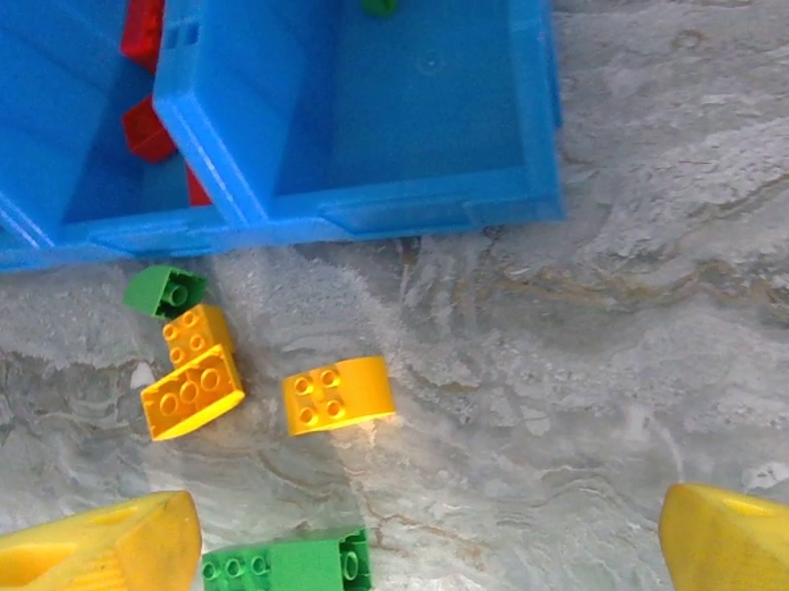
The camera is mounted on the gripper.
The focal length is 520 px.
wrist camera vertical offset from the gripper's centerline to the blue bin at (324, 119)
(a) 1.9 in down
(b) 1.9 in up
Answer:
(b)
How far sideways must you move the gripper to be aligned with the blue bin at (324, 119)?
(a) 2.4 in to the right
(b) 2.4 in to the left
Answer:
(b)
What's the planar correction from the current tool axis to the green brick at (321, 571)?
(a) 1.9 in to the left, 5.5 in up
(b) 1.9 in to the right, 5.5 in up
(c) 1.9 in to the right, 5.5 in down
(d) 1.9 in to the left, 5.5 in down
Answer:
(d)
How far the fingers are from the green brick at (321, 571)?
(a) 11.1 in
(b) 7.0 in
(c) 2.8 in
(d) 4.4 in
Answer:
(b)
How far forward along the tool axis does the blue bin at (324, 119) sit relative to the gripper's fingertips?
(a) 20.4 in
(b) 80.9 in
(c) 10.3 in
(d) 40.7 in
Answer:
(c)
